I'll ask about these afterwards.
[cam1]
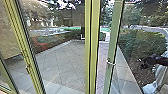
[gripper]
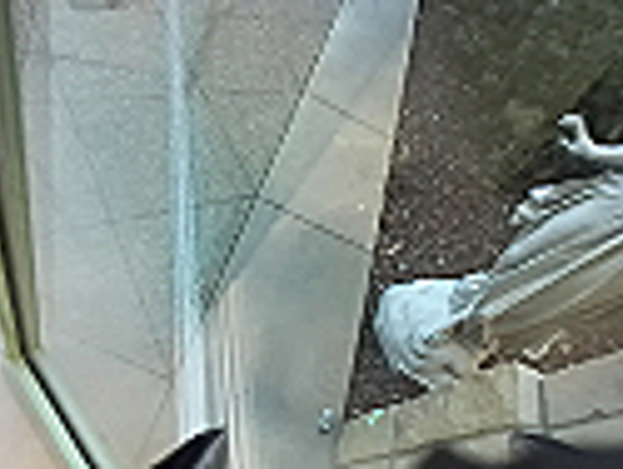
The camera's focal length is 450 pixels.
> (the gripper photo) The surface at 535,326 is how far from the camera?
Around 0.92 meters
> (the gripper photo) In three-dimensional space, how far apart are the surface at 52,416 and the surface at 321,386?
Around 0.69 meters
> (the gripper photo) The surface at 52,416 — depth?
Around 1.05 meters
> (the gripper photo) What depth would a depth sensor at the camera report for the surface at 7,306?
Around 0.88 meters
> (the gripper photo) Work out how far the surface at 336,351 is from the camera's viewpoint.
Around 1.41 meters
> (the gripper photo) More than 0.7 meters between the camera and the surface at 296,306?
Yep
